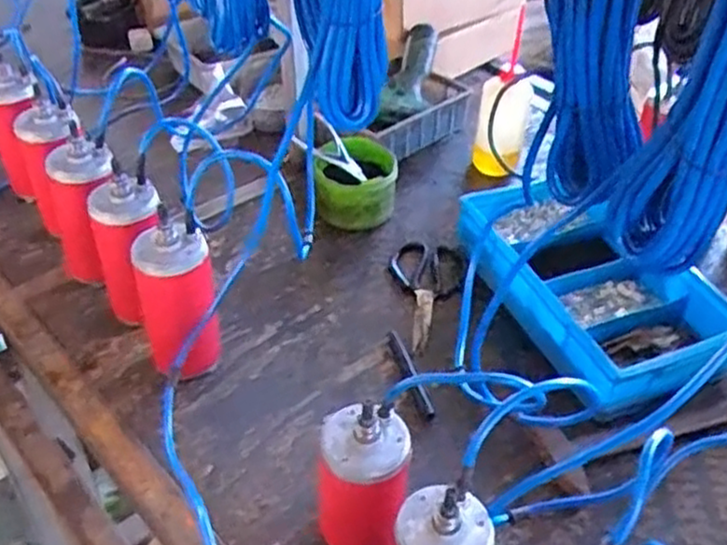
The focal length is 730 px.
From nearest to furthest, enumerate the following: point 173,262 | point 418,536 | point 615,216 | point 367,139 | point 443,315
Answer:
point 615,216, point 418,536, point 173,262, point 443,315, point 367,139

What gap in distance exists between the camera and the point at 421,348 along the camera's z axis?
0.859m

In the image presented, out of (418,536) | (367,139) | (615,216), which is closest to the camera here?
(615,216)

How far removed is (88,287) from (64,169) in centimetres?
16.6

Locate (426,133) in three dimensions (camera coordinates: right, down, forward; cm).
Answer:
(10.0, -21.9, 115.2)

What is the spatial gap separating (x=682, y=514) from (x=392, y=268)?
0.446 metres

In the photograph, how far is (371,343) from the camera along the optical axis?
87.5cm

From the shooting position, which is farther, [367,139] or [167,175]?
[167,175]

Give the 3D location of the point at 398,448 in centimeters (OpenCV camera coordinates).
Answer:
(2.9, 14.5, 60.2)

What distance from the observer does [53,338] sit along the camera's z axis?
2.837ft

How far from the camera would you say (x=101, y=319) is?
90.4 cm

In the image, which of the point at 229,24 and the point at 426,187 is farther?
the point at 426,187

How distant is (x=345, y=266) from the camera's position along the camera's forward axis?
38.09 inches

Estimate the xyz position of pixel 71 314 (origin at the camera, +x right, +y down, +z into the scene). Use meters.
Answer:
(-0.360, 0.052, 0.906)

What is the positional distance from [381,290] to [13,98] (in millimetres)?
532

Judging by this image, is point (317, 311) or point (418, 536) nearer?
point (418, 536)

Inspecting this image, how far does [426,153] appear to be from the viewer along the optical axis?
1.171m

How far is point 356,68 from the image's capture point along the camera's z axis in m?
0.597

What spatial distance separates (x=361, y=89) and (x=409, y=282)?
0.385m

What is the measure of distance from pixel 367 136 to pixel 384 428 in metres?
0.532

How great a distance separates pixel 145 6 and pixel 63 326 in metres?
0.758

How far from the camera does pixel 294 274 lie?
3.115 feet

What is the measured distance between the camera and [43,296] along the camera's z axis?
3.003 ft
